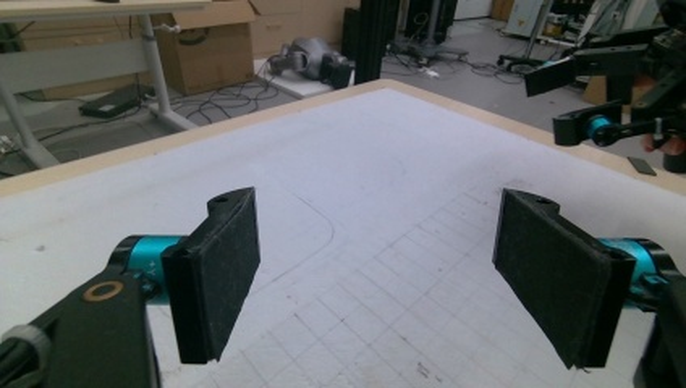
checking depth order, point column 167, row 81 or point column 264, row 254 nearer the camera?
Point column 264, row 254.
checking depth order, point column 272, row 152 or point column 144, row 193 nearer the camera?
Point column 144, row 193.
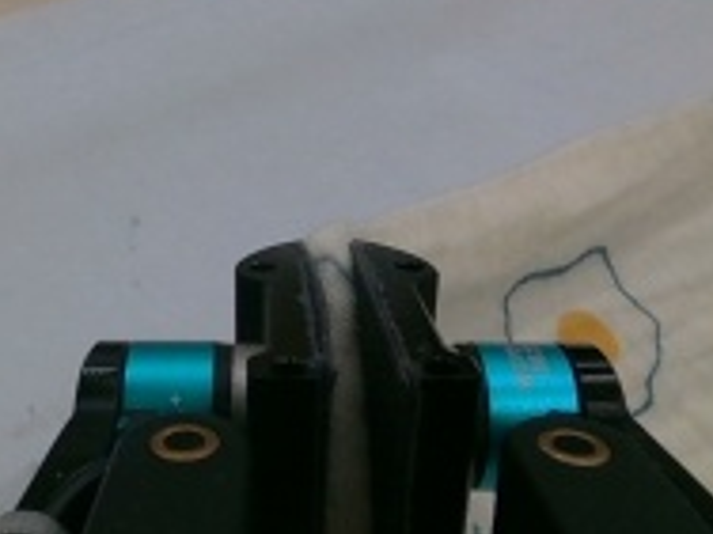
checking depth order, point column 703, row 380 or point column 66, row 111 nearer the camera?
Point column 703, row 380.
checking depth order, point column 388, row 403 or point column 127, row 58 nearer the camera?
Point column 388, row 403.
